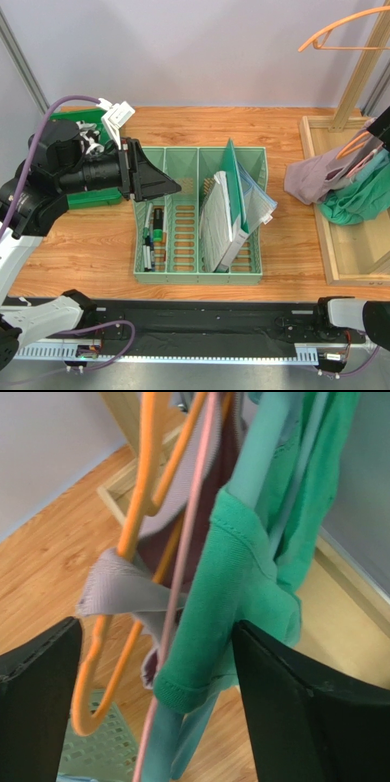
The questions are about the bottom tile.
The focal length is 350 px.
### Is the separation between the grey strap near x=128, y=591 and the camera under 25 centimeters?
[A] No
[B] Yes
B

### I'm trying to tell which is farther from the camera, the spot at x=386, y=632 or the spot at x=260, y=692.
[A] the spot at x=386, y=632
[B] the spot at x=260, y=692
A

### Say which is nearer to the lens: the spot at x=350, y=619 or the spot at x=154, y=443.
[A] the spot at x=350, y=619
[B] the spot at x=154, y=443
B

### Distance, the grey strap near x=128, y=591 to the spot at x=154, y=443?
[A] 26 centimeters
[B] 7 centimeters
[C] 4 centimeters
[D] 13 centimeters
B

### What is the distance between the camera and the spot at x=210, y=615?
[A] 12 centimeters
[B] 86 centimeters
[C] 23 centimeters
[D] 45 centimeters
A

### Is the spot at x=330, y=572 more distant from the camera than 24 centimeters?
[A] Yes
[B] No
A

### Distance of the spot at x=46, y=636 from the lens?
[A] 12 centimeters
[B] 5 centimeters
A

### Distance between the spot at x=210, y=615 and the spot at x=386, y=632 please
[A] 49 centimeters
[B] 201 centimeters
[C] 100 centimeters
A

